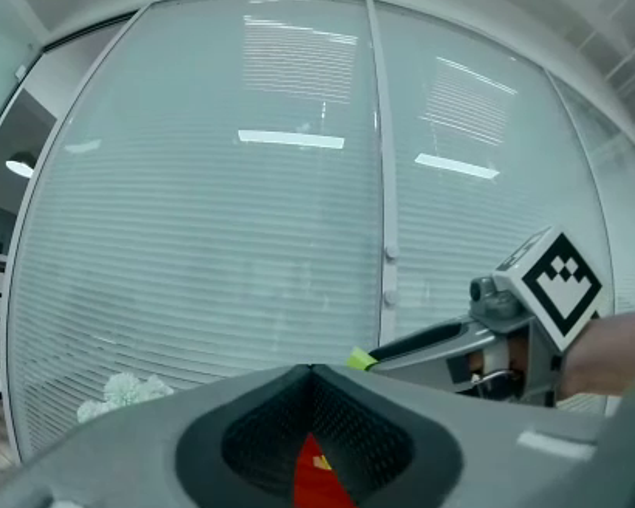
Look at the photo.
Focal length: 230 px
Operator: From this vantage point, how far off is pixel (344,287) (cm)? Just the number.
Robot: 49.1
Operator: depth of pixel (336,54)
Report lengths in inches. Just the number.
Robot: 25.0
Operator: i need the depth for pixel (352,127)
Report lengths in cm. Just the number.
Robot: 57.5
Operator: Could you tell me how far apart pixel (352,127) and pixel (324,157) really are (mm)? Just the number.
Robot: 127
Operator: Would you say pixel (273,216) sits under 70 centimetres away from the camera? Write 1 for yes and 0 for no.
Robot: 1
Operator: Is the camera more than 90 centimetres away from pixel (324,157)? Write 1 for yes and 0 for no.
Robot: 0
